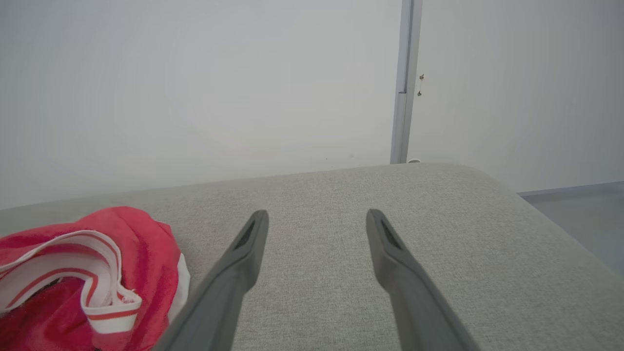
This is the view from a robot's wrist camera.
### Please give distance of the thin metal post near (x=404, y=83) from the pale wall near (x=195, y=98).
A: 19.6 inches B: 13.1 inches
A

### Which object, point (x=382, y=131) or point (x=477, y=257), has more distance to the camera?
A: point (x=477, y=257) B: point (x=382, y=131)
B

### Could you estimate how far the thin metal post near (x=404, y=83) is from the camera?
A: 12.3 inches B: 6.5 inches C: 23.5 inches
C

